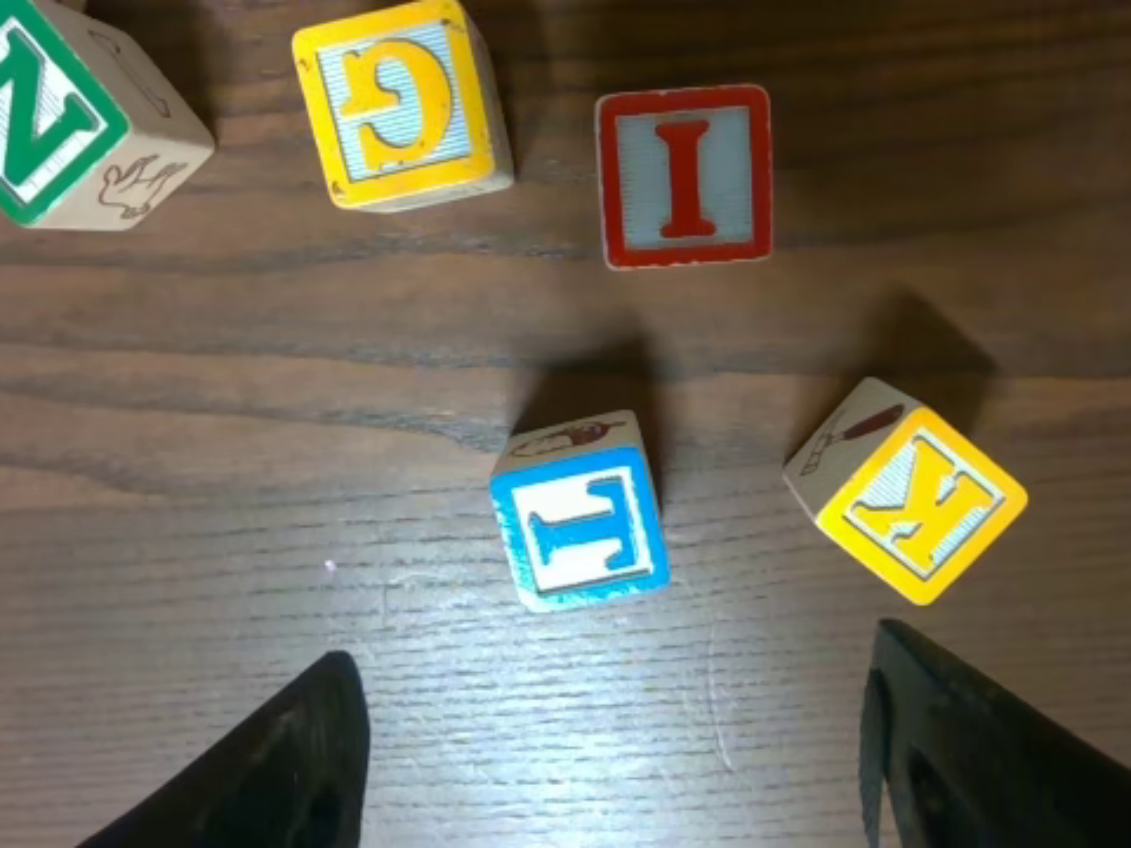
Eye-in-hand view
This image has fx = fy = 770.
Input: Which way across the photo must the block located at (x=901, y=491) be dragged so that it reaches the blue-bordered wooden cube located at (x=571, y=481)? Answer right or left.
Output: left
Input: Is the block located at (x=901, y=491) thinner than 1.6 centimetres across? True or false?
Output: false
